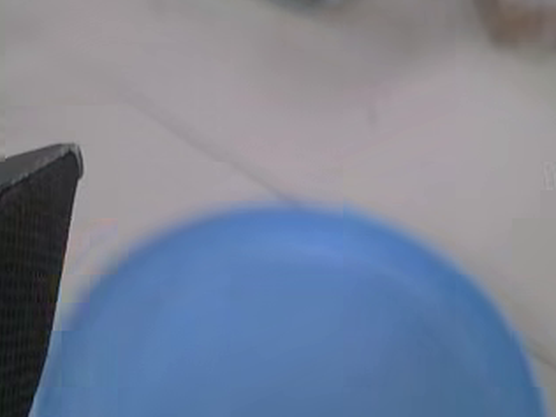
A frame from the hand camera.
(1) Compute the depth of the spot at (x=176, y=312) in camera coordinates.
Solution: approximately 32 cm
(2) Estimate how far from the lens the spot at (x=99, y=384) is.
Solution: approximately 29 cm
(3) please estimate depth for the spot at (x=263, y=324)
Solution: approximately 32 cm
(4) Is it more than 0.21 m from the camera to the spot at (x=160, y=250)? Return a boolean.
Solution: true
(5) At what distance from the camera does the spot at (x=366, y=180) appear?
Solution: approximately 41 cm
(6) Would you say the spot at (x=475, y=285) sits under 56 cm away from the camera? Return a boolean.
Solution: true
